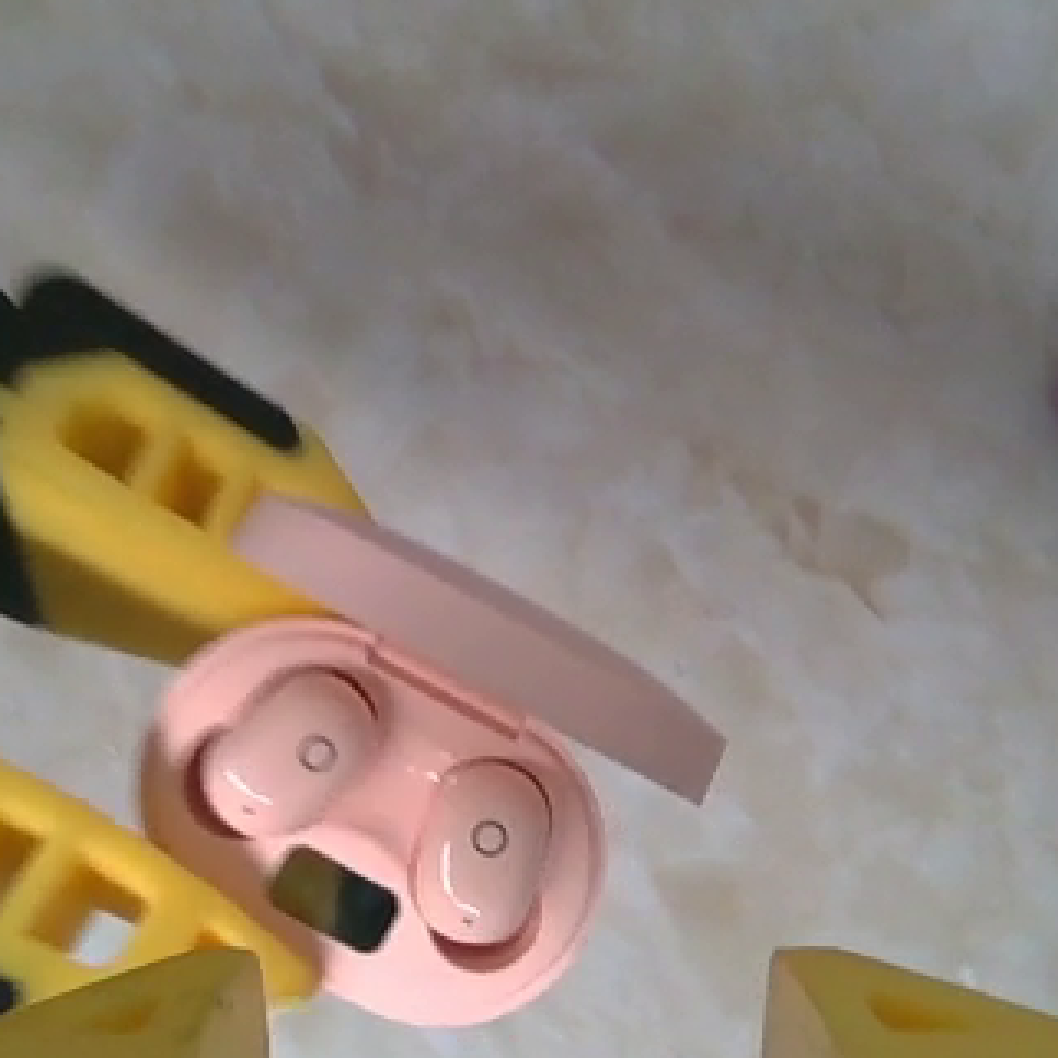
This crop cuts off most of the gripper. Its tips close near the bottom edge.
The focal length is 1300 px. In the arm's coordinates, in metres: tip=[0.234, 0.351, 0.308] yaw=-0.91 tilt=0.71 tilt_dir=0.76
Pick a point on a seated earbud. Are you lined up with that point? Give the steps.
Seated earbud: pixel (491, 819)
Where the gripper would land if lowered vertically: (561, 950)
Gap right in the image ≈ -0.008 m
Gap up in the image ≈ 0.015 m
Image right, in the arm's axes = (cos(yaw), sin(yaw)) = (cos(-0.91), sin(-0.91)) = (0.614, -0.790)
Image up, in the arm's axes = (-sin(yaw), cos(yaw)) = (0.790, 0.614)
Move = gap right · image right + gap up · image up = -0.008 · (0.614, -0.790) + 0.015 · (0.790, 0.614) = (0.007, 0.016) m
Target = tip + move = (0.234, 0.351) + (0.007, 0.016) = (0.241, 0.367) m
Distance to move = √(0.007² + 0.016²) = 0.017 m
Lined up (within 0.02 m)? 0.017 < 0.02, so yes
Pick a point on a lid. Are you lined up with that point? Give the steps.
Lid: pixel (438, 609)
Where the gripper would land if lowered vertically: (561, 950)
Gap right in the image ≈ -0.011 m
Gap up in the image ≈ 0.035 m
Image right, in the arm's axes = (cos(yaw), sin(yaw)) = (cos(-0.91), sin(-0.91)) = (0.614, -0.790)
Image up, in the arm's axes = (-sin(yaw), cos(yaw)) = (0.790, 0.614)
Move = gap right · image right + gap up · image up = -0.011 · (0.614, -0.790) + 0.035 · (0.790, 0.614) = (0.021, 0.030) m
Target = tip + move = (0.234, 0.351) + (0.021, 0.030) = (0.255, 0.381) m
Distance to move = √(0.021² + 0.030²) = 0.037 m
Lined up (within 0.02 m)? 0.037 ≥ 0.02, so no
